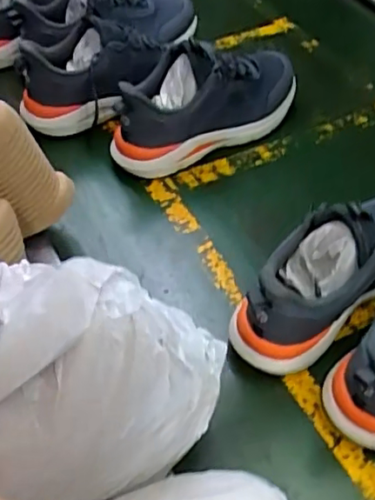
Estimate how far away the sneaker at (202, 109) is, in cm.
87.3
